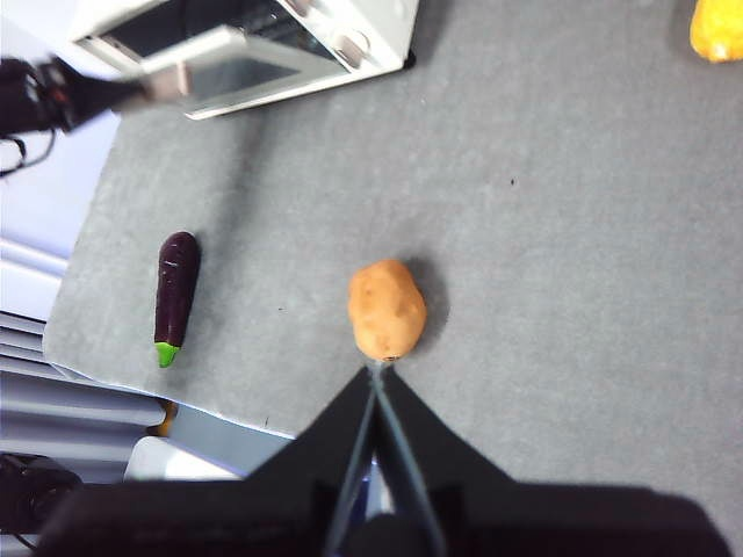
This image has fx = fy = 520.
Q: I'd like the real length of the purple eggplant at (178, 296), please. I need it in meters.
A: 0.164 m
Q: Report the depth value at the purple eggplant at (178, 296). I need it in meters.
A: 0.640 m
